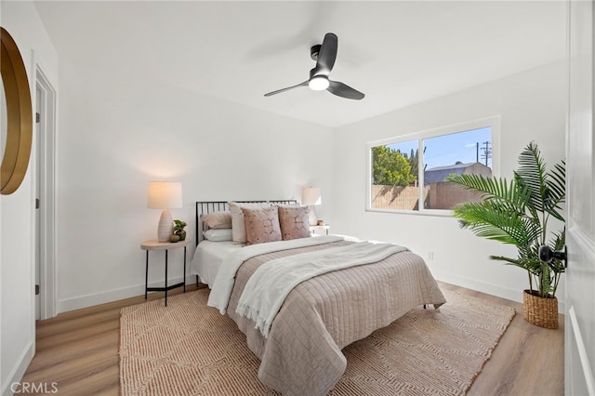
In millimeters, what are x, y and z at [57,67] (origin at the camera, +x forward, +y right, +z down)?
(2496, -2377, -1292)

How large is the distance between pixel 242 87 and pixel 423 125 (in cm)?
260

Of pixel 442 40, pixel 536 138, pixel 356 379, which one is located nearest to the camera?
pixel 356 379

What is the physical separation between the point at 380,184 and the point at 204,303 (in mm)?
3256

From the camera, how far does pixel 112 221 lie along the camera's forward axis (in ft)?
9.25

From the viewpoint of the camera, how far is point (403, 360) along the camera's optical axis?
6.01 feet

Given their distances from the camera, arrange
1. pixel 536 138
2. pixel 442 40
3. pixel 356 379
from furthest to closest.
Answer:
pixel 536 138, pixel 442 40, pixel 356 379

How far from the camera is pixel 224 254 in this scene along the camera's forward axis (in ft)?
8.50

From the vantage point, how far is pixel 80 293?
2637 mm

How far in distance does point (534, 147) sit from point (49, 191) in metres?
4.90

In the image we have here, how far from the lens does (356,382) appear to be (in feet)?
5.33

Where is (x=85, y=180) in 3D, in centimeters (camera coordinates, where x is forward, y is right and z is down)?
(267, -224, -18)

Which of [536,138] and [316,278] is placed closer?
[316,278]

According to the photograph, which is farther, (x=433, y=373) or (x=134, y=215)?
(x=134, y=215)

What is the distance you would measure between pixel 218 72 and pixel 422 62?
219cm

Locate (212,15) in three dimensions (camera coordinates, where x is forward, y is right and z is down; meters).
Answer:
(1.95, -0.66, -1.41)

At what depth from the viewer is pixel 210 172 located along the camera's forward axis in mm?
3512

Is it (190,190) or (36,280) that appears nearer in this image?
(36,280)

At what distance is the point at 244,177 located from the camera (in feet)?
12.6

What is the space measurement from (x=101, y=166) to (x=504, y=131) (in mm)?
4562

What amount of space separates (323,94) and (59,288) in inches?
146

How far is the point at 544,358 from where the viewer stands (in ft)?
6.05

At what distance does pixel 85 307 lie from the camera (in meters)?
2.64
